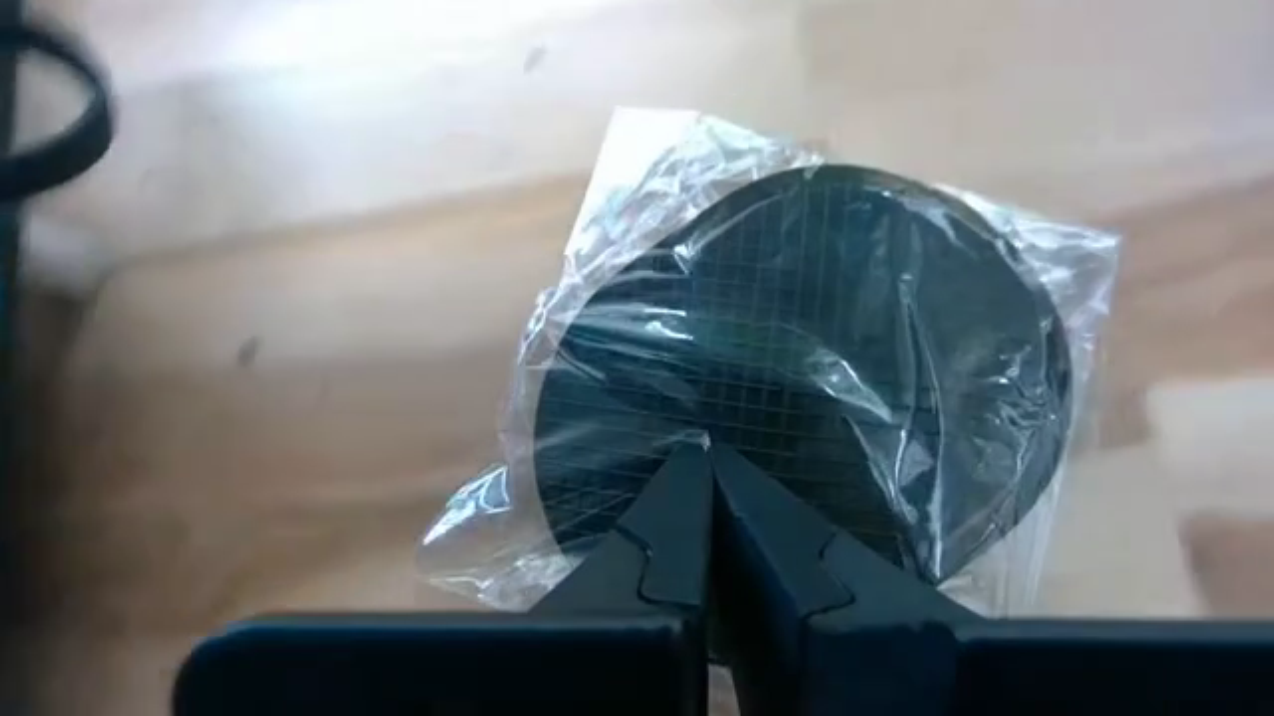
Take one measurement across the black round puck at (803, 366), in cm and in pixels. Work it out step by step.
Physical size: about 8.4 cm
Edges: (559, 346), (1069, 388)
Size in the image = sqrt((1069 - 559)^2 + (388 - 346)^2) = 512 px
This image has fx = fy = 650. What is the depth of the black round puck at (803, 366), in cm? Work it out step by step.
Depth = focal length * physical size / size in the image = 650 * 8.4 / 512 = 10.7 cm
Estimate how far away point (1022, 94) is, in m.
0.116
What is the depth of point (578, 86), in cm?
12.4
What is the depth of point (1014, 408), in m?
0.103
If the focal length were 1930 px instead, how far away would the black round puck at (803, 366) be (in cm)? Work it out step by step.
Depth = focal length * physical size / size in the image = 1930 * 8.4 / 512 = 31.7 cm
